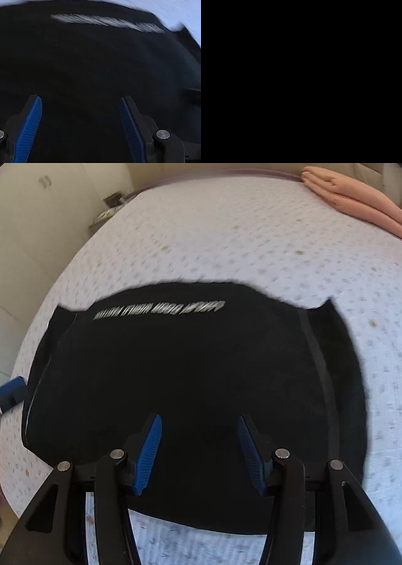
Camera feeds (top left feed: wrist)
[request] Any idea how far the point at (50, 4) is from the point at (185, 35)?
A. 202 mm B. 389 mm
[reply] B.
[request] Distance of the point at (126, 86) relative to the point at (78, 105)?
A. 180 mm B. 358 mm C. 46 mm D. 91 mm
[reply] D.
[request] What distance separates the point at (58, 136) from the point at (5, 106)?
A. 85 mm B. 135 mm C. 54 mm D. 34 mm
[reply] A.
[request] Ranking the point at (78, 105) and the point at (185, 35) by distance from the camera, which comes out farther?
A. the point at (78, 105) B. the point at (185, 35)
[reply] B.
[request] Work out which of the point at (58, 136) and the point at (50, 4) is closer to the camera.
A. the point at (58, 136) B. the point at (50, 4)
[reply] A.
